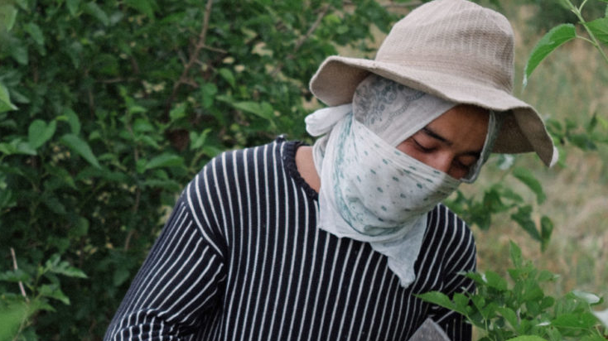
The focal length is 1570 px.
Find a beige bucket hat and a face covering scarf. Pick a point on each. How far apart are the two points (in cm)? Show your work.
Beige bucket hat: at (447, 68), depth: about 199.5 cm
Face covering scarf: at (381, 169), depth: about 197.6 cm
Difference in the image plane: about 15.5 cm
Depth difference = 199.5 - 197.6 = 1.9 cm
Straight-line distance = sqrt(difference in the image plane^2 + depth difference^2) = sqrt(15.5^2 + 1.9^2) = 15.6 cm
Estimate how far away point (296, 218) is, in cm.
205.1
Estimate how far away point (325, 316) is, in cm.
202.6
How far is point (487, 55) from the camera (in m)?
2.03
